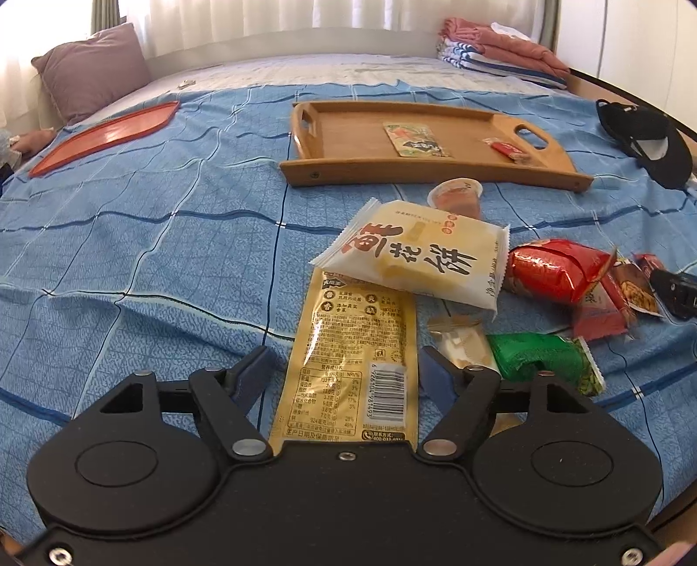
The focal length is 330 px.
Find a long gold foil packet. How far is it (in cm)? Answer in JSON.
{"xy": [349, 362], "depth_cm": 15.6}
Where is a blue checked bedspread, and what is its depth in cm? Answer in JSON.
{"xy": [153, 244], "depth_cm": 22.8}
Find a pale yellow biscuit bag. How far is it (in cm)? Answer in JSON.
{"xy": [418, 257], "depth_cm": 18.4}
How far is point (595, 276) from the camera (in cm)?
14.5
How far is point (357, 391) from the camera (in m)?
0.144
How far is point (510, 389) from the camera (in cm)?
8.6
